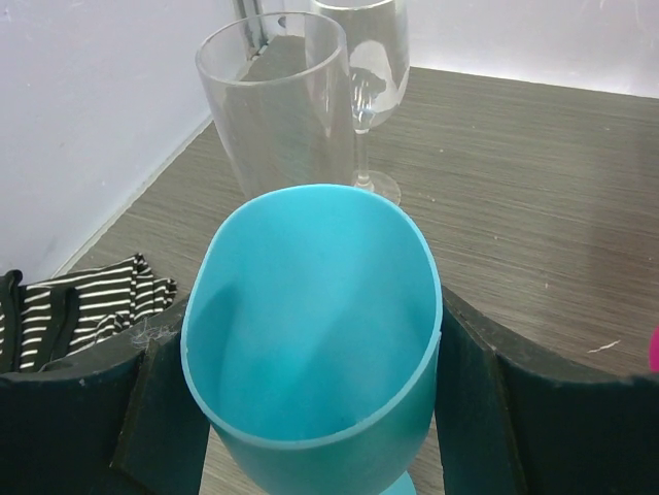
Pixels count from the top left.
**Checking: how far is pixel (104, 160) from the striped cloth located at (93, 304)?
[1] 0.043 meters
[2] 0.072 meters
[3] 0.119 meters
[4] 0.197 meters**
4

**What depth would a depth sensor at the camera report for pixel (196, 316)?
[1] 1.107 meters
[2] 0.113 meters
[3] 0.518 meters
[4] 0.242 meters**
2

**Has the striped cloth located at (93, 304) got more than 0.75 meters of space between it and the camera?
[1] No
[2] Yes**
1

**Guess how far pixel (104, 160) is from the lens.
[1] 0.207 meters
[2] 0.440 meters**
2

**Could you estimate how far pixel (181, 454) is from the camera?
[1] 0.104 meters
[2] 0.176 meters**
1

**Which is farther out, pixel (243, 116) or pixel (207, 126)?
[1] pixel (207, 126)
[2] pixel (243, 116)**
1

